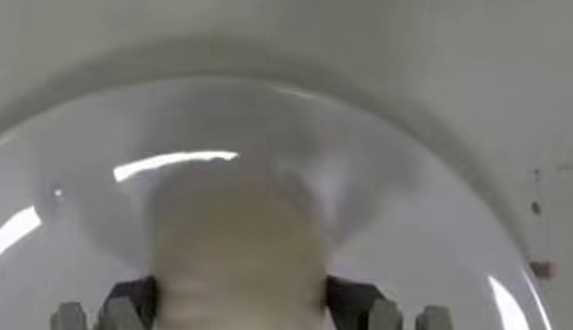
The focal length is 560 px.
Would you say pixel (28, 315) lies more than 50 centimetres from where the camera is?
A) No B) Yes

A) No

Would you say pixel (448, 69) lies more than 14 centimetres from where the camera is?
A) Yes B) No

A) Yes

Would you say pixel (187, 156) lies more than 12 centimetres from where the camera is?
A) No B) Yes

B) Yes

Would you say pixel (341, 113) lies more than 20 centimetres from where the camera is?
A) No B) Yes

B) Yes

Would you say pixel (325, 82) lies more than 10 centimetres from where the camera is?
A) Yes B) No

A) Yes

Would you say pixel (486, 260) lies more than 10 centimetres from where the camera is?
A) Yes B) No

A) Yes

